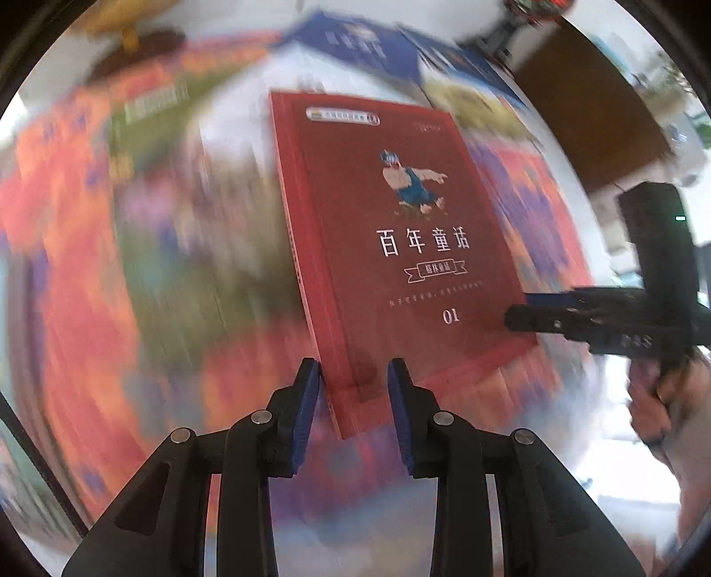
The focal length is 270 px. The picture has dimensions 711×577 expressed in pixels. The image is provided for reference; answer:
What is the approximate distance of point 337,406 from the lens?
124 mm

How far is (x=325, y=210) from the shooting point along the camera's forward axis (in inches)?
5.62

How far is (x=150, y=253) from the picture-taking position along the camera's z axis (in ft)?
0.40

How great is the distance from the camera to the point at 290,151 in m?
0.14

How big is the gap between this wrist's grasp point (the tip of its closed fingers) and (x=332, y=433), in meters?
0.04

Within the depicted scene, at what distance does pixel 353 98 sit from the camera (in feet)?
0.56

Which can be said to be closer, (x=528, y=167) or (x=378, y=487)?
(x=378, y=487)

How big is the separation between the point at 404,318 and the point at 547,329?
0.329 feet

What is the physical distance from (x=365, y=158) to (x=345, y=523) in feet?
0.77

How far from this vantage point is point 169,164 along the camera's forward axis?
0.13 metres

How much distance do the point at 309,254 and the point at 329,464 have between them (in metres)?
0.12

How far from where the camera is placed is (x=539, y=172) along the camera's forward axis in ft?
0.87

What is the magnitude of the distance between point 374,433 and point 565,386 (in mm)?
221

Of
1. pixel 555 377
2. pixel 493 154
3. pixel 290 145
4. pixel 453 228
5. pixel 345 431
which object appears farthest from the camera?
pixel 493 154

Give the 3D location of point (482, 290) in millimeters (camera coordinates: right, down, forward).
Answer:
(87, -4, 168)

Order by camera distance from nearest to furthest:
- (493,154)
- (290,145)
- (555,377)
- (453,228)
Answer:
(290,145) < (453,228) < (555,377) < (493,154)

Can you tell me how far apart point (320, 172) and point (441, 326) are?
0.11 m

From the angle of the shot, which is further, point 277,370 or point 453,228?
point 453,228

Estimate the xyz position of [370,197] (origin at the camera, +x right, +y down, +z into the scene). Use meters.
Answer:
(0.011, -0.059, 0.154)

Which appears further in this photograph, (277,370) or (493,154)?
(493,154)

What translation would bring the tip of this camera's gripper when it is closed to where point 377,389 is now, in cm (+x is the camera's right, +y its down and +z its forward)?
(1.3, 1.3, 0.2)

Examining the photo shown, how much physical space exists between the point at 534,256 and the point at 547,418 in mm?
161

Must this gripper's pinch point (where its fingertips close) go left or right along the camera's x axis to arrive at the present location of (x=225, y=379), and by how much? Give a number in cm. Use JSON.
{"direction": "left", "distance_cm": 6.6}

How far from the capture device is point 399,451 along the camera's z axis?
5.81 inches

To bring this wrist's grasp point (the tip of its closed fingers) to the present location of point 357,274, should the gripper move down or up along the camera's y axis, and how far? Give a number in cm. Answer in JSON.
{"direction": "up", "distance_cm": 4.6}

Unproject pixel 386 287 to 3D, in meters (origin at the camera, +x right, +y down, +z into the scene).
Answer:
(0.018, -0.005, 0.145)

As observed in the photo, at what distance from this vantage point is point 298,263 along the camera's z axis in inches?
5.23
